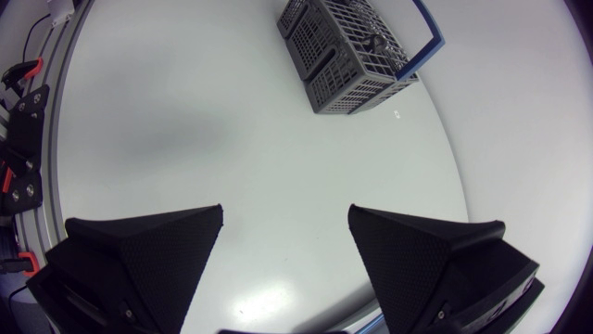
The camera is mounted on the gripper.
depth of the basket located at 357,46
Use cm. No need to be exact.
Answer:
Judging by eye, the basket located at 357,46 is 23 centimetres from the camera.
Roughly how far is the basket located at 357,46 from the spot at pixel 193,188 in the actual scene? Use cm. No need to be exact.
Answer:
The Euclidean distance from the basket located at 357,46 to the spot at pixel 193,188 measures 26 centimetres.
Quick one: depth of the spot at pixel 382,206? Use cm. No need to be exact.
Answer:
Seen from the camera, the spot at pixel 382,206 lies at a depth of 32 centimetres.
